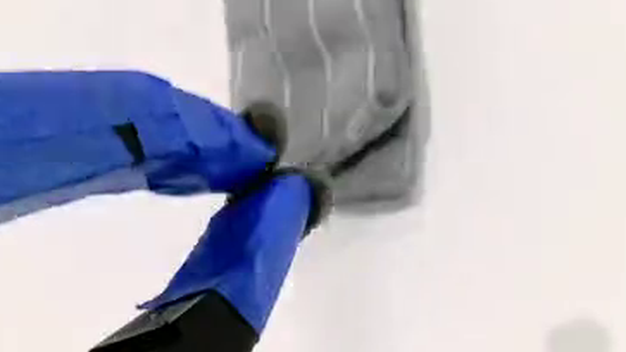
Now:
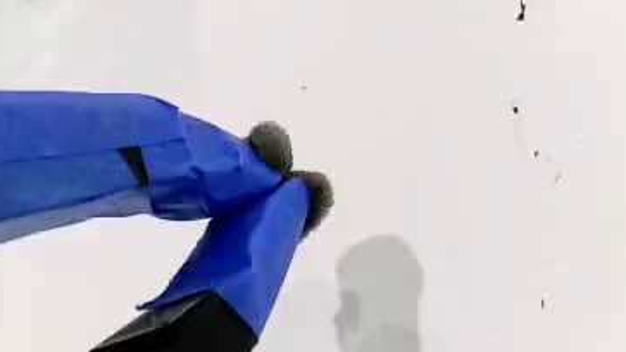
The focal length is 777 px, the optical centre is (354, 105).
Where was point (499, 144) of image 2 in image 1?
out of view
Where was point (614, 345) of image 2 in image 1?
out of view
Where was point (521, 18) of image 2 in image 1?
out of view
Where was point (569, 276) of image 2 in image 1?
out of view
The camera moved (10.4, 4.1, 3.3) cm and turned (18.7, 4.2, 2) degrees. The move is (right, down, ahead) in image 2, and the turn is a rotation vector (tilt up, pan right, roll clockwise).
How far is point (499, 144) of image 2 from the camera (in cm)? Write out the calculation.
In image 1: out of view, so can't triangulate
Estimated depth ≈ 14.7 cm
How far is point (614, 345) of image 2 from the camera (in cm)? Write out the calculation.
In image 1: out of view, so can't triangulate
Estimated depth ≈ 12.1 cm
